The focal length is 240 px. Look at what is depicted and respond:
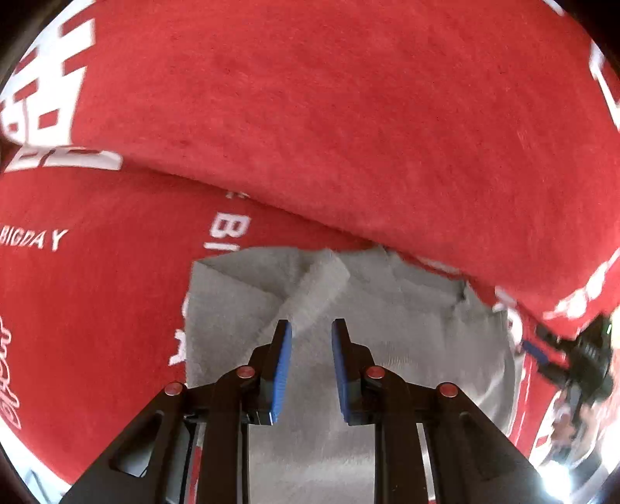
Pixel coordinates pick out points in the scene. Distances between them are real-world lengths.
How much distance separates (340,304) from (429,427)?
155 mm

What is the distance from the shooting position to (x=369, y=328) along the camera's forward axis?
214 millimetres

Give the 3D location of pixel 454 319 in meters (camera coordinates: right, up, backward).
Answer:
(0.171, -0.066, -0.244)

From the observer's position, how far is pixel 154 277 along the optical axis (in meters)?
0.191

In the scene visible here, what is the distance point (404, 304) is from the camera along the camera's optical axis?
0.772 feet

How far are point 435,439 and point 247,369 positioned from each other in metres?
0.075

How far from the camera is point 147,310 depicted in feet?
0.593

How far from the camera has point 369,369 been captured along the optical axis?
0.279 ft

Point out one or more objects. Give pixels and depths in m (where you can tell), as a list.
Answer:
- small grey knit garment (388, 349): 0.207 m
- red blanket (97, 310)

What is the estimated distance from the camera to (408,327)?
223 mm

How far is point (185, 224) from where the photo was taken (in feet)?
0.699

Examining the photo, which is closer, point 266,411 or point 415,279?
point 266,411

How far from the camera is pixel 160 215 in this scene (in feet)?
0.679

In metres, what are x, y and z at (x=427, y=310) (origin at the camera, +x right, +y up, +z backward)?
(0.127, -0.052, -0.238)

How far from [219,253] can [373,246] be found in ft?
0.522

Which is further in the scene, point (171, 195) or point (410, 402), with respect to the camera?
point (171, 195)

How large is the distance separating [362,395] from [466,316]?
0.807 ft

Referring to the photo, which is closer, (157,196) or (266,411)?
(266,411)
